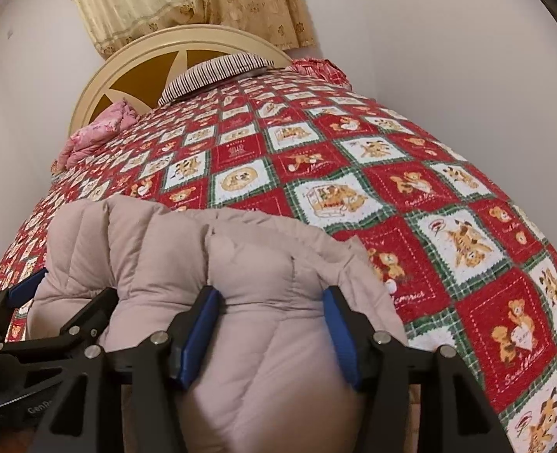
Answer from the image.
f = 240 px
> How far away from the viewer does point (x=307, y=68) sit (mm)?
1205
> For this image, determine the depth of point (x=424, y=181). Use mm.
234
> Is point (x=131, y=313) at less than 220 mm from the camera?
yes
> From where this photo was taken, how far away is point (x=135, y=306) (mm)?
100
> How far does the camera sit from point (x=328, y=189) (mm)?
246
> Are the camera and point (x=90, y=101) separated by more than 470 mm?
yes
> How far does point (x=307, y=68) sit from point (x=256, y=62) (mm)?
380
